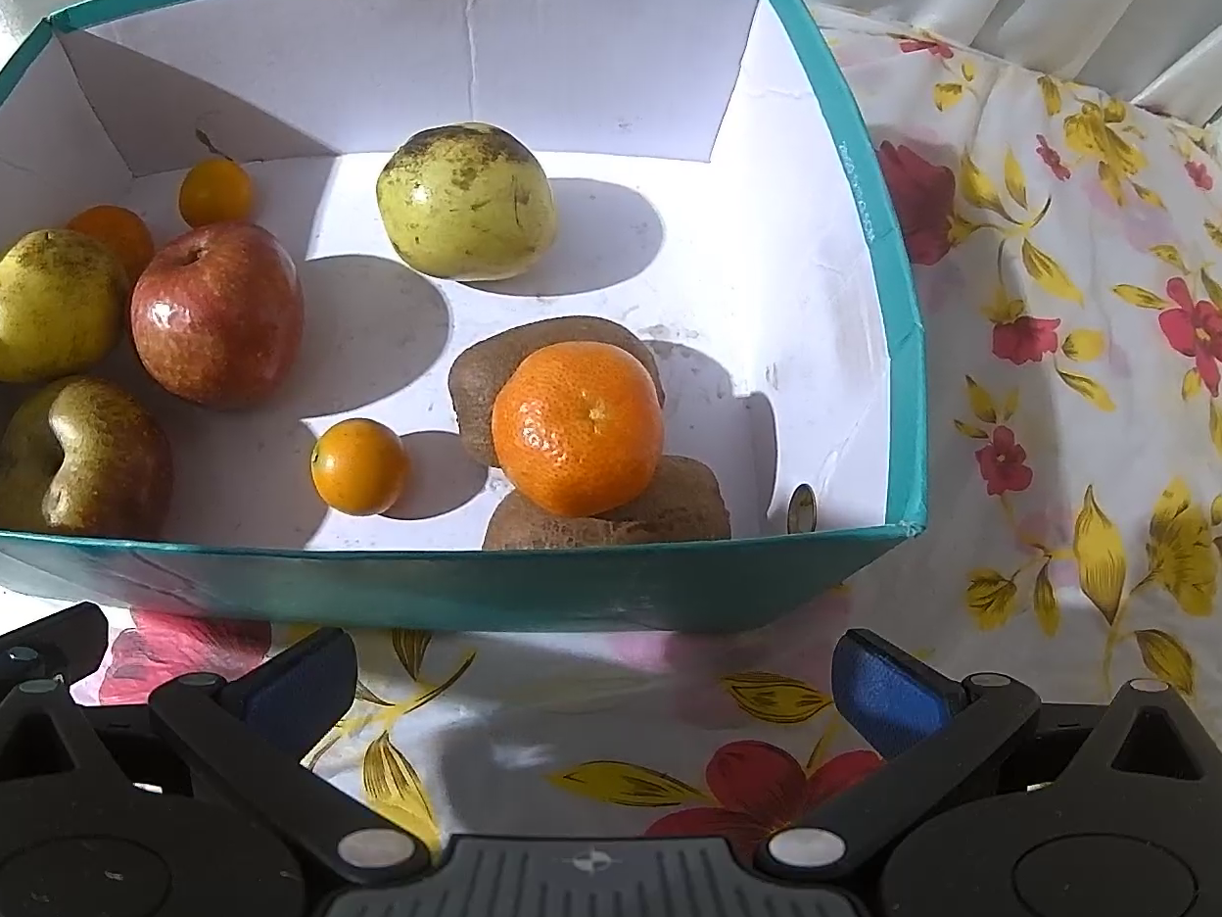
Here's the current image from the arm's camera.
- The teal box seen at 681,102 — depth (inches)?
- 10.5in.
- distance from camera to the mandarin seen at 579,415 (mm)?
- 179mm.
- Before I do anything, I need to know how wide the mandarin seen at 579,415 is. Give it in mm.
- 44mm.
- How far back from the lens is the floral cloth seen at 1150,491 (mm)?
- 259mm.
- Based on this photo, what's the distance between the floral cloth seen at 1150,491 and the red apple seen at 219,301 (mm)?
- 374mm.
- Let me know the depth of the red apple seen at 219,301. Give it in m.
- 0.198m.
